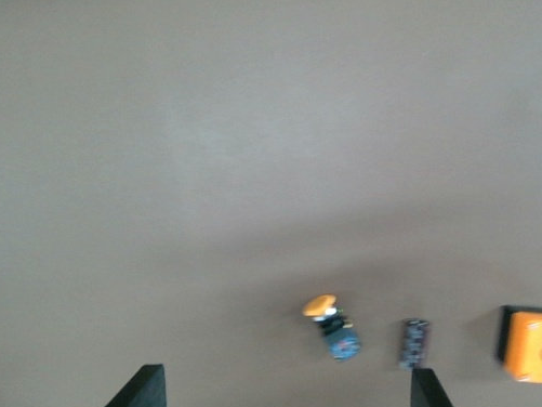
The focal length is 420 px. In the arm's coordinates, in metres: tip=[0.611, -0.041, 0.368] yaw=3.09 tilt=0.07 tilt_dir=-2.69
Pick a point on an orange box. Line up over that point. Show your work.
Orange box: at (541, 340)
Where the gripper would land: (291, 249)
Gap right in the picture ~ 0.298 m
Gap up in the picture ~ -0.109 m
Picture right, in the arm's axes = (cos(yaw), sin(yaw)) = (cos(3.09), sin(3.09)) = (-0.999, 0.052)
Picture up, in the arm's axes = (-sin(yaw), cos(yaw)) = (-0.052, -0.999)
Move = gap right * picture right + gap up * picture up = 0.298 * (-0.999, 0.052) + (-0.109) * (-0.052, -0.999) = (-0.292, 0.124) m
Goal = tip + move = (0.611, -0.041) + (-0.292, 0.124) = (0.319, 0.083) m
Length of the move = sqrt((-0.292)**2 + 0.124**2) = 0.317 m
Already lined up (within 0.02 m)? 0.317 >= 0.02, so no
